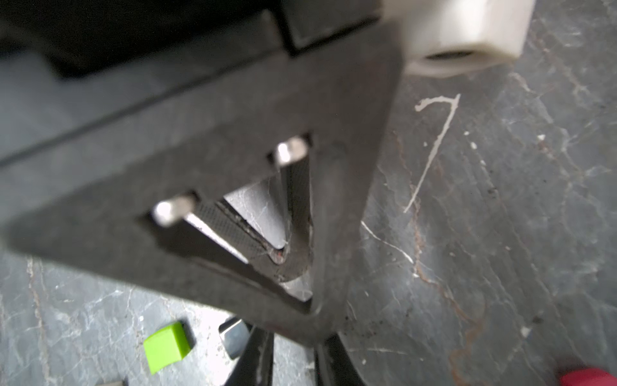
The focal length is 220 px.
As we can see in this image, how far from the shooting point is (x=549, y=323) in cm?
10.6

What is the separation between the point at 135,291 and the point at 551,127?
24.5 centimetres

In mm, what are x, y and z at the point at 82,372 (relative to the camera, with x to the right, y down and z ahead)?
(-122, 95, 123)

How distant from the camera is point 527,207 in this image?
0.113m

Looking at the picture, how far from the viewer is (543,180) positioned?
0.113m

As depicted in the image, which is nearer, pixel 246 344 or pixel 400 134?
pixel 246 344

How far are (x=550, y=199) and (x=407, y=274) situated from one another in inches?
3.22

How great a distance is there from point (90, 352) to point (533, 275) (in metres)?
0.242

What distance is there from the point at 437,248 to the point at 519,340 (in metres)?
0.054

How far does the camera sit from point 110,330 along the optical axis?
124mm

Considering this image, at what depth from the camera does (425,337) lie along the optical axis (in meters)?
0.110

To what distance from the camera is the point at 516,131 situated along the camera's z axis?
4.62 inches

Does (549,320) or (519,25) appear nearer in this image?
(519,25)

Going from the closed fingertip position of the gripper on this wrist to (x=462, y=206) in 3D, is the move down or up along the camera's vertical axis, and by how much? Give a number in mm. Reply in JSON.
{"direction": "up", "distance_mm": 44}

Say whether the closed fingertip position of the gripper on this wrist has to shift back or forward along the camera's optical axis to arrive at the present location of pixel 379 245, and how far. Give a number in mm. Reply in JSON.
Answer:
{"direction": "forward", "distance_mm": 22}

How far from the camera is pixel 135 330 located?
0.403ft

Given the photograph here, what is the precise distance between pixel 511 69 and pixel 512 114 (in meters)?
0.025

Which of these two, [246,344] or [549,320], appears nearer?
[246,344]

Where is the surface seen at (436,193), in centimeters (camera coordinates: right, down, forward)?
(7.5, 0.0, 11.7)

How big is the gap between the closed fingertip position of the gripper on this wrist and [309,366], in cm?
3.8

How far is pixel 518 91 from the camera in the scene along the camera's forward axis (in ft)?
0.392

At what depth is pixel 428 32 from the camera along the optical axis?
0.068 metres

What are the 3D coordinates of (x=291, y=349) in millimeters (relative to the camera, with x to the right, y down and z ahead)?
(-3, 77, 114)

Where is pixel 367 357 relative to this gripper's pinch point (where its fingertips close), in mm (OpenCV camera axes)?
(35, 28, 16)

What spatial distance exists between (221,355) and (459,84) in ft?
0.631
